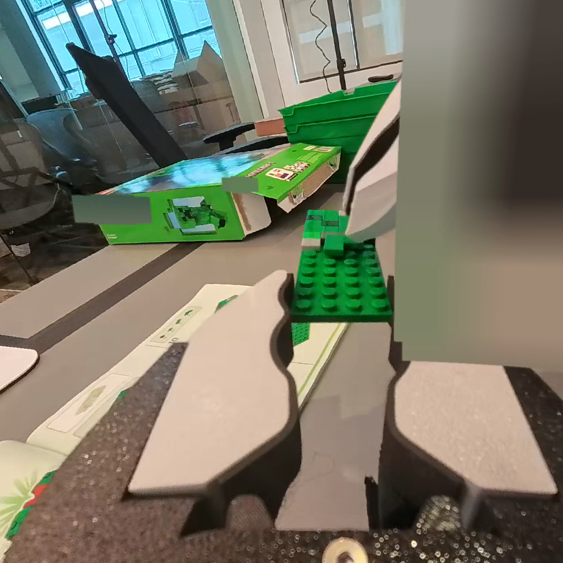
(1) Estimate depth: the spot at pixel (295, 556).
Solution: 4.8 centimeters
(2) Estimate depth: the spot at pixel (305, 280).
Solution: 13.2 centimeters
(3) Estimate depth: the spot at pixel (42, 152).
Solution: 343.3 centimeters
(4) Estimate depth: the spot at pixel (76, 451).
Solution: 7.3 centimeters
